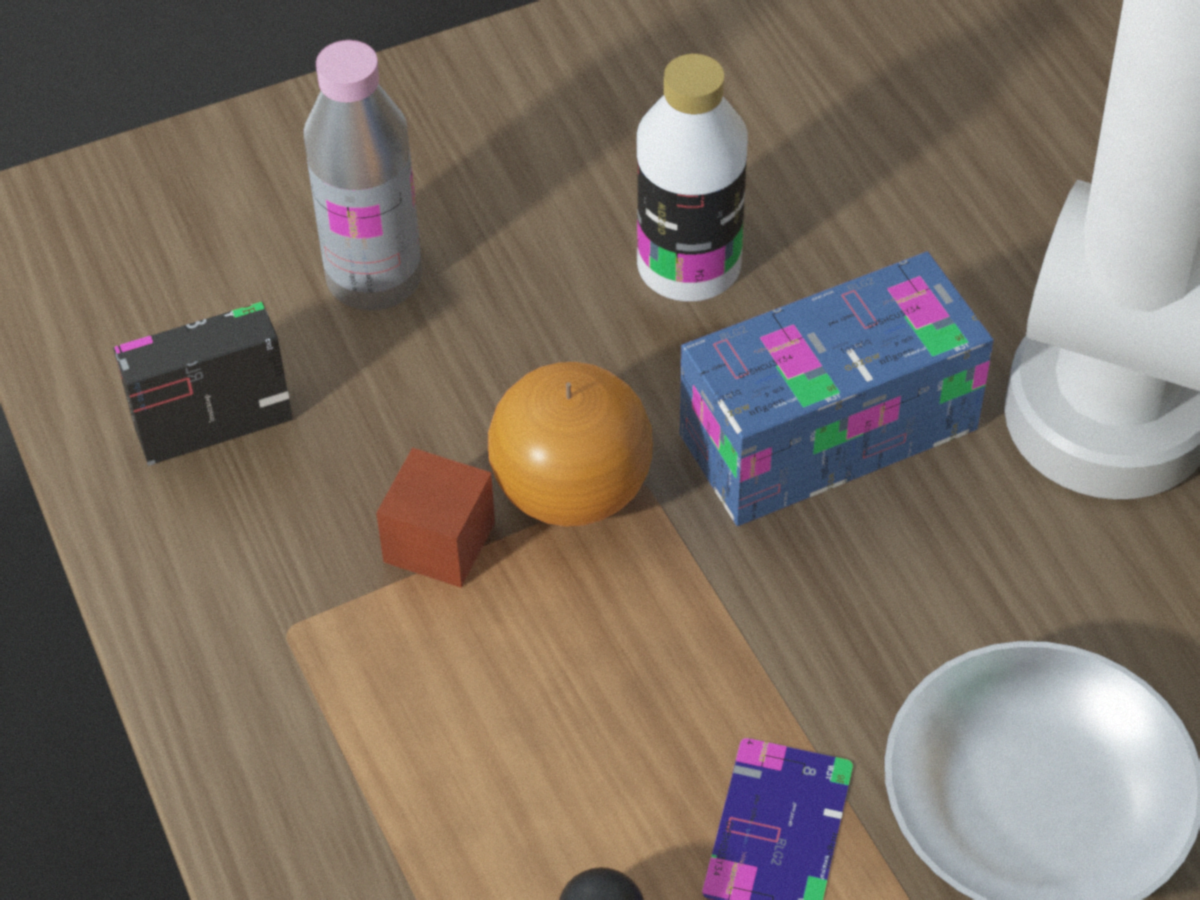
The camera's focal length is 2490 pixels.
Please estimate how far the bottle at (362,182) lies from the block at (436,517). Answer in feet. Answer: 0.6 ft
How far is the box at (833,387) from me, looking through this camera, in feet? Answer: 4.0 ft
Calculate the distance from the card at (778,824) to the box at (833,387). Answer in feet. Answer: 0.7 ft
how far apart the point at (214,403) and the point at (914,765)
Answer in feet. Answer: 1.3 ft
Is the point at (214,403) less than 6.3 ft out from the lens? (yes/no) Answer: yes
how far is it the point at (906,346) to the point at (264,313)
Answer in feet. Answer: 1.1 ft
